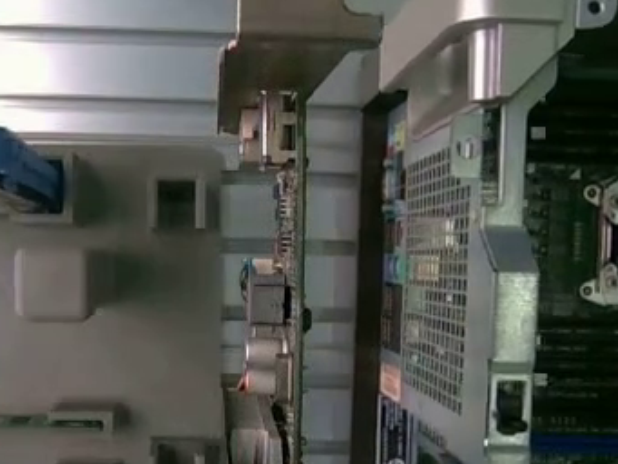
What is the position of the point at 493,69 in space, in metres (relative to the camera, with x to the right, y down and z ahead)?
(0.066, -0.058, 0.274)

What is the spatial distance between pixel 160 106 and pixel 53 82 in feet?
0.21

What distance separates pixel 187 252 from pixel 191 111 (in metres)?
0.08

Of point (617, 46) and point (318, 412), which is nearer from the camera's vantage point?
point (617, 46)

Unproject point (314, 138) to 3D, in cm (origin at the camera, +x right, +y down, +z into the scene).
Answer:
(0.2, -5.4, 42.9)

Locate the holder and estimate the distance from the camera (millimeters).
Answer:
(28, 376), 391 millimeters

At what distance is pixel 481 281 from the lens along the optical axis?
274mm

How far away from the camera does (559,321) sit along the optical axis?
1.390ft

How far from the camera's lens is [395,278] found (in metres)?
0.39

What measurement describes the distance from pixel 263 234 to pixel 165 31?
131mm

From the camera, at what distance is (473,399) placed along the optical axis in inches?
10.84

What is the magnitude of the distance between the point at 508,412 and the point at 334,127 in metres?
0.22

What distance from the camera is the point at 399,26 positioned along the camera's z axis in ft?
1.13

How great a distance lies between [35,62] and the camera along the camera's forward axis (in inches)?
16.02

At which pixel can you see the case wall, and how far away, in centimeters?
[443, 214], 32.4 centimeters

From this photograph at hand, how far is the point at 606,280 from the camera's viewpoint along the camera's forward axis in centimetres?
42.6

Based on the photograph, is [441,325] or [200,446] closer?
[441,325]

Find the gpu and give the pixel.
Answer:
[272,305]

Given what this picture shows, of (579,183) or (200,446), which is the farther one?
(579,183)

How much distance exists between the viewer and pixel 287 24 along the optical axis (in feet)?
0.39
